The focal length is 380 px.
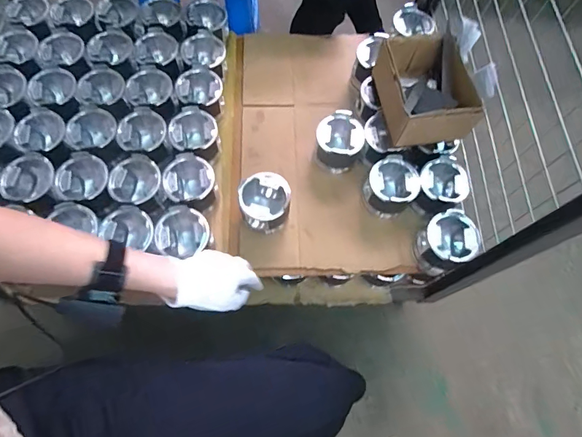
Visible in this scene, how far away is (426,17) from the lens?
945 millimetres

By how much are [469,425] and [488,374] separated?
13.5 cm

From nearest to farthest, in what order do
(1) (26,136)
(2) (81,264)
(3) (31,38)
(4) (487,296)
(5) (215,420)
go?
(2) (81,264) → (5) (215,420) → (1) (26,136) → (3) (31,38) → (4) (487,296)

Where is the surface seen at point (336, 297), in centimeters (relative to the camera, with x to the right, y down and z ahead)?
(10.3, 18.1, 87.1)

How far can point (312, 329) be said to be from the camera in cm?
109.3

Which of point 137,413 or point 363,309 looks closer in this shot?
point 137,413

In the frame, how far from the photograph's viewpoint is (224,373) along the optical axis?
0.495 metres

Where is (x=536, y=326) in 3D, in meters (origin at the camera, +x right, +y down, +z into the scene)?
(0.668, 0.295, 1.043)

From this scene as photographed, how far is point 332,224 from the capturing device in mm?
828

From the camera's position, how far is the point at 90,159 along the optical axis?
30.08 inches

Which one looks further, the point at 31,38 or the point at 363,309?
the point at 363,309

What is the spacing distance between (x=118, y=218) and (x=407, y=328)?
2.609 ft

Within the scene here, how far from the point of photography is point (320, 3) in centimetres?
101.7

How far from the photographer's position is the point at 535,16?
1.383 meters

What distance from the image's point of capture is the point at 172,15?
909mm

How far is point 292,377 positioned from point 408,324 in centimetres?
65.7

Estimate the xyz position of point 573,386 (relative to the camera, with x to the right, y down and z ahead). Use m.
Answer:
(0.742, 0.442, 1.008)

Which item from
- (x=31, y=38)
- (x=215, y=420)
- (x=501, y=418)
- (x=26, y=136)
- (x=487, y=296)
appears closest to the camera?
(x=215, y=420)

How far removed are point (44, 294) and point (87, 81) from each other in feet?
1.559

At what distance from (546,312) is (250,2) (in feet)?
4.275

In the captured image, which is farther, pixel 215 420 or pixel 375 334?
pixel 375 334

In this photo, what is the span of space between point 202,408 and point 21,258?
260mm

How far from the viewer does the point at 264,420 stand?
48.3 cm
